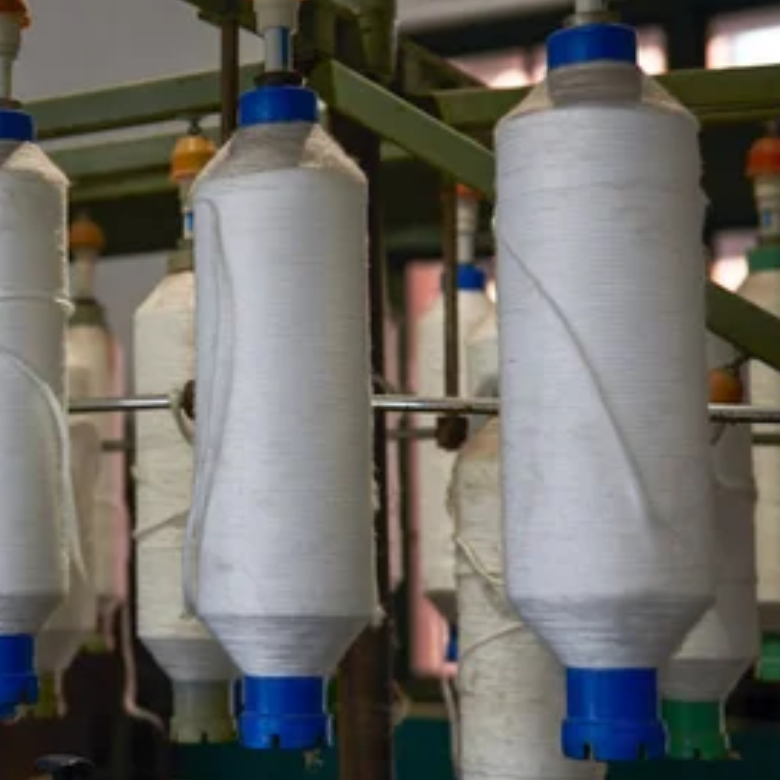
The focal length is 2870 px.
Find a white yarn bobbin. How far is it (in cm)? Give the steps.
Location: (605, 381)
Edges: (594, 24), (617, 755)
Size in the image = √((617 - 594)² + (755 - 24)²) = 731 px
True size ≈ 38.9 cm
Depth = focal length · true size / size in the image = 2870 · 38.9 / 731 = 152.7 cm
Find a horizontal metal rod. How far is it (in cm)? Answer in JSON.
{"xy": [470, 404], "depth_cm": 181.4}
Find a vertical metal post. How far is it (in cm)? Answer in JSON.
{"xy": [375, 640], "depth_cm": 215.1}
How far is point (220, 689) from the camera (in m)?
2.08
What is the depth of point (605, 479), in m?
1.51
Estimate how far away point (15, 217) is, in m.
1.77
